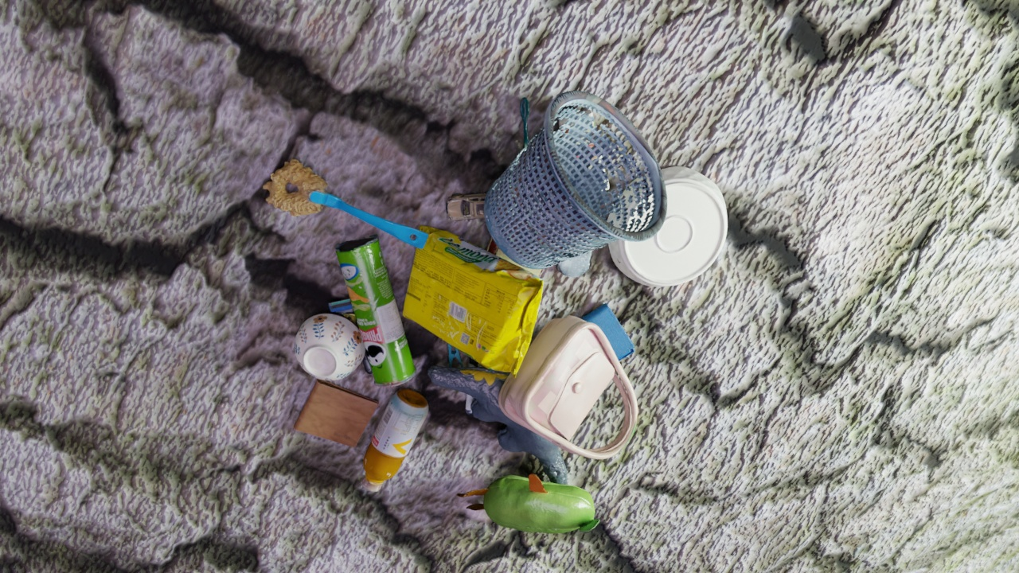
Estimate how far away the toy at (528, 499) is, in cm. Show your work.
Edge pixels: (457, 495), (594, 505)
Actual size across the view ≈ 24.1 cm
Size in the image = √((594 − 457)² + (505 − 495)²) = 137 px
Focal length ≈ 730 px
Distance = focal length × actual size ÷ size in the image = 730 × 24.1 ÷ 137 = 128.4 cm
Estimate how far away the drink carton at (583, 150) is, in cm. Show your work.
Edge pixels: (583, 103), (583, 197)
Actual size across the view ≈ 14.4 cm
Size in the image = 197 − 103 = 94 px
Distance = focal length × actual size ÷ size in the image = 730 × 14.4 ÷ 94 = 111.8 cm
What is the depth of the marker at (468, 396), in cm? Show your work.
Edge pixels: (470, 359), (470, 414)
Actual size across the view ≈ 9.5 cm
Size in the image = 414 − 359 = 55 px
Distance = focal length × actual size ÷ size in the image = 730 × 9.5 ÷ 55 = 126.1 cm
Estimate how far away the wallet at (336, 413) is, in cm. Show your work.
Edge pixels: (304, 403), (366, 426)
Actual size across the view ≈ 11.3 cm
Size in the image = √((366 − 304)² + (426 − 403)²) = 66 px
Distance = focal length × actual size ÷ size in the image = 730 × 11.3 ÷ 66 = 125.0 cm
